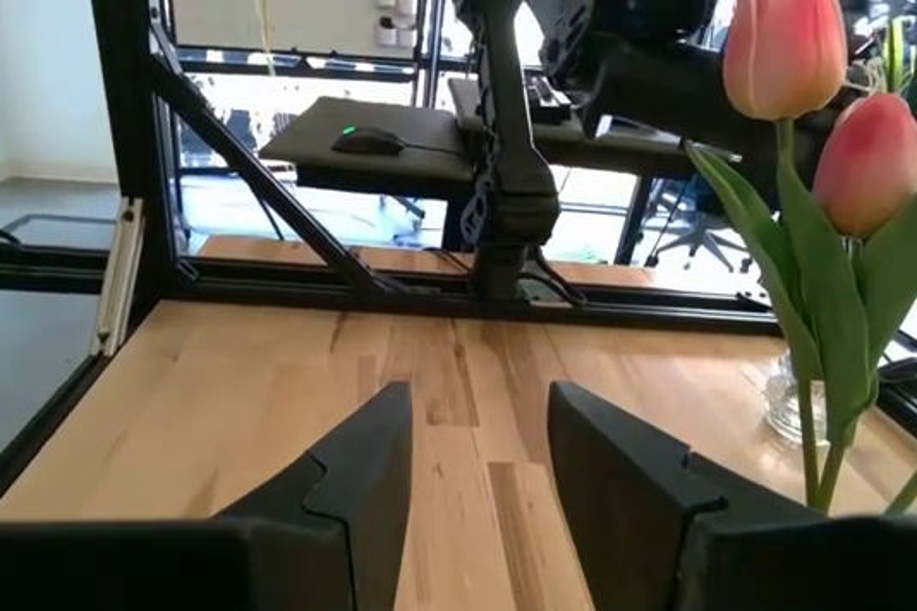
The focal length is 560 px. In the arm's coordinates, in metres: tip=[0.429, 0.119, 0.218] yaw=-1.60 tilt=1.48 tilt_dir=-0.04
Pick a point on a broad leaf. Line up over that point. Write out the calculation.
Broad leaf: at (904, 251)
Spot straight below the gripper: below the picture
Gap right in the picture ≈ 0.131 m
Gap up in the picture ≈ 0.070 m
Picture right, in the arm's axes = (cos(yaw), sin(yaw)) = (cos(-1.60), sin(-1.60)) = (-0.029, -1.000)
Picture up, in the arm's axes = (-sin(yaw), cos(yaw)) = (1.000, -0.029)
Move = gap right × picture right + gap up × picture up = 0.131 × (-0.029, -1.000) + 0.070 × (1.000, -0.029) = (0.066, -0.133) m
Target = tip + move = (0.429, 0.119) + (0.066, -0.133) = (0.495, -0.014) m
Length of the move = √(0.066² + (-0.133)²) = 0.148 m
Lined up before the move (within 0.02 m)? 0.148 ≥ 0.02, so no
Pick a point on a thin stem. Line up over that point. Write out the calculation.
Thin stem: at (801, 383)
Spot straight below the gripper: below the picture
Gap right in the picture ≈ 0.123 m
Gap up in the picture ≈ 0.076 m
Picture right, in the arm's axes = (cos(yaw), sin(yaw)) = (cos(-1.60), sin(-1.60)) = (-0.029, -1.000)
Picture up, in the arm's axes = (-sin(yaw), cos(yaw)) = (1.000, -0.029)
Move = gap right × picture right + gap up × picture up = 0.123 × (-0.029, -1.000) + 0.076 × (1.000, -0.029) = (0.072, -0.125) m
Target = tip + move = (0.429, 0.119) + (0.072, -0.125) = (0.501, -0.006) m
Length of the move = √(0.072² + (-0.125)²) = 0.144 m
Lined up before the move (within 0.02 m)? 0.144 ≥ 0.02, so no
